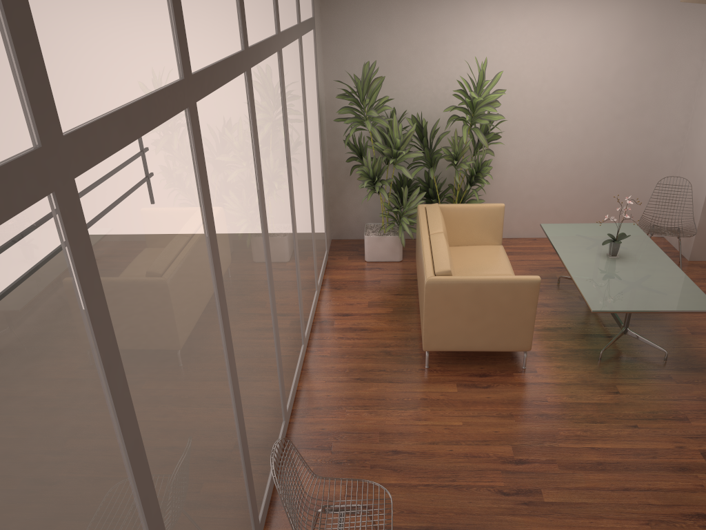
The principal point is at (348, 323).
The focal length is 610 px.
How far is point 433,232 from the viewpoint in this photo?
535 cm

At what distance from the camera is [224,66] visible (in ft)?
8.88

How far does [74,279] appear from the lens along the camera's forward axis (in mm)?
1454

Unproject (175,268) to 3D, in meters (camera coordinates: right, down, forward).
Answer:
(-0.60, -0.19, 2.12)

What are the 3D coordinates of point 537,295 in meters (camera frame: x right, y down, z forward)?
(1.42, -0.22, 4.59)

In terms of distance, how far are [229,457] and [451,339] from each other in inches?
96.9

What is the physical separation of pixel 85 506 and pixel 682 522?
10.9ft

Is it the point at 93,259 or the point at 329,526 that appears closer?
the point at 93,259

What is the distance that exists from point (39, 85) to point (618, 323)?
196 inches

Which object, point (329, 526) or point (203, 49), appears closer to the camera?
point (203, 49)

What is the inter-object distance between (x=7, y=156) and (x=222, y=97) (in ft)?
5.41

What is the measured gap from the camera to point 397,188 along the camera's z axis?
22.2ft

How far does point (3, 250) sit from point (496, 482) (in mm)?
3291

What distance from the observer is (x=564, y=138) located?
6751 millimetres

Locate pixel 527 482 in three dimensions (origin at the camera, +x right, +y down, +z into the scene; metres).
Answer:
(1.12, 0.99, 3.82)

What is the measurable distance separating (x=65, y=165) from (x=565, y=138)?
21.0 feet

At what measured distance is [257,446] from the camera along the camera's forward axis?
3.41 metres

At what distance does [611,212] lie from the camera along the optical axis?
7.13 m

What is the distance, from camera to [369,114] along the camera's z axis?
596 cm

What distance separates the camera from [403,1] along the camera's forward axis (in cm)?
619

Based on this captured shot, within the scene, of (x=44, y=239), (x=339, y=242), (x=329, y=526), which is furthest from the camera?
(x=339, y=242)

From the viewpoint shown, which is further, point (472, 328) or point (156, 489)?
point (472, 328)

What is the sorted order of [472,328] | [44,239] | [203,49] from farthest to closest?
[472,328] → [203,49] → [44,239]
